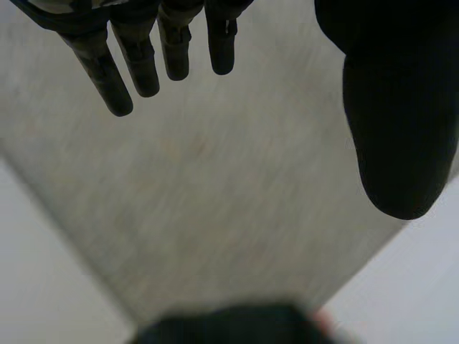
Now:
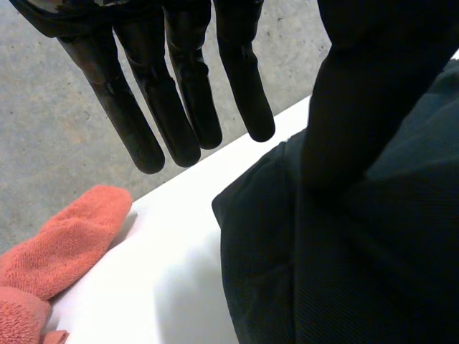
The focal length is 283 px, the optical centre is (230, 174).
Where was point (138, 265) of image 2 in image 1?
out of view
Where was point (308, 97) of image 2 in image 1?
[450, 185]
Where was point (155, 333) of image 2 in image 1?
out of view
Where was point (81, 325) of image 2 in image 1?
out of view
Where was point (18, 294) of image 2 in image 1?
out of view
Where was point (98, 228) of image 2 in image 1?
out of view
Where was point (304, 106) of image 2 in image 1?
[456, 199]
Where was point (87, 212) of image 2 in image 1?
out of view
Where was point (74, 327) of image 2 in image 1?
out of view
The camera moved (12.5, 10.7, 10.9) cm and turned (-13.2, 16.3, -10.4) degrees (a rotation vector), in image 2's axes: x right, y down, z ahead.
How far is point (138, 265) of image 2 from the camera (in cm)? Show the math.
Same point in image 1: out of view, so can't triangulate
Depth: about 26.3 cm
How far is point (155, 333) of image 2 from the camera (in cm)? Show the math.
Same point in image 1: out of view, so can't triangulate
Depth: about 17.2 cm
